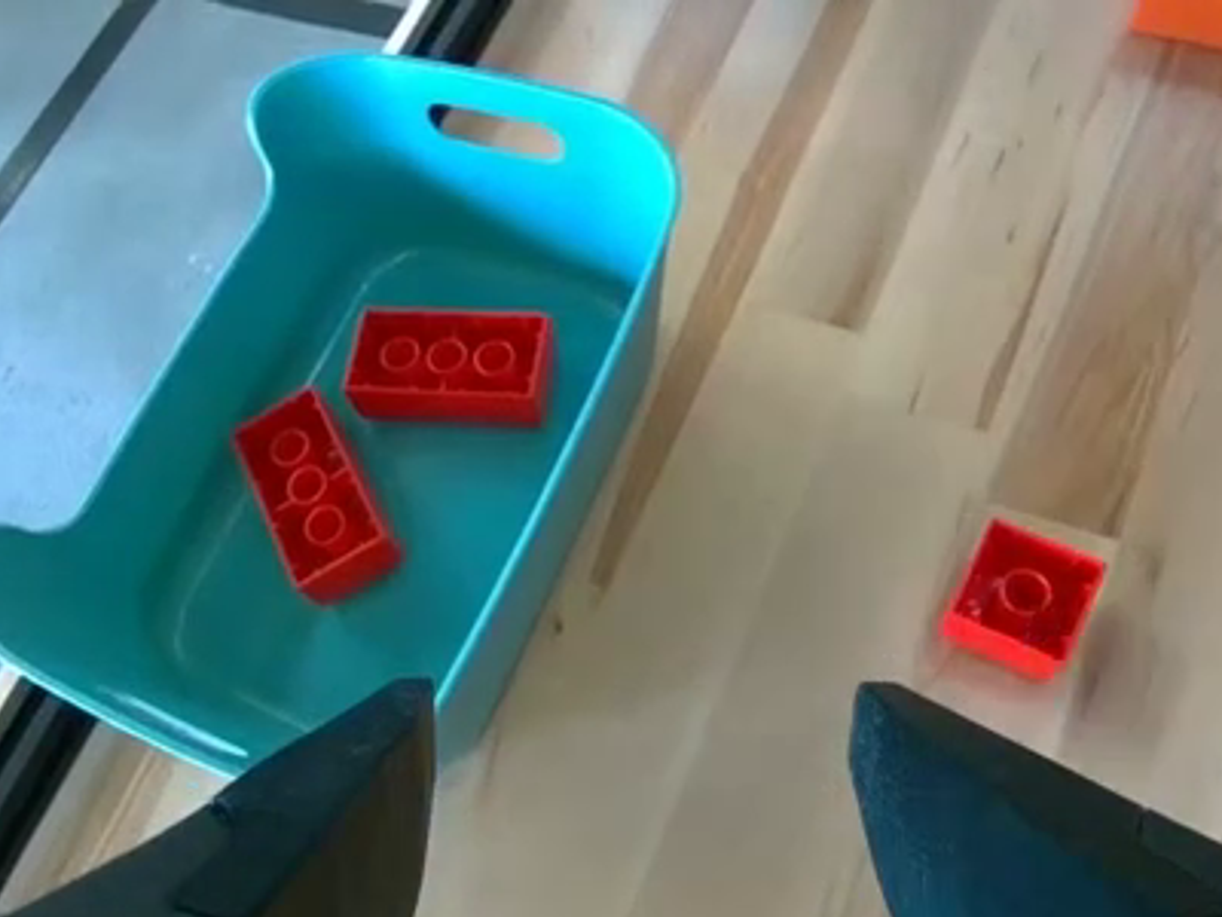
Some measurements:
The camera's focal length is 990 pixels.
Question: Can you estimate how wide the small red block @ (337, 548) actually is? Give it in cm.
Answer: 3.2cm

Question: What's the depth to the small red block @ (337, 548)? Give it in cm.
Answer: 30.3cm

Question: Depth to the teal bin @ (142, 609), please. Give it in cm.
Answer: 31.3cm

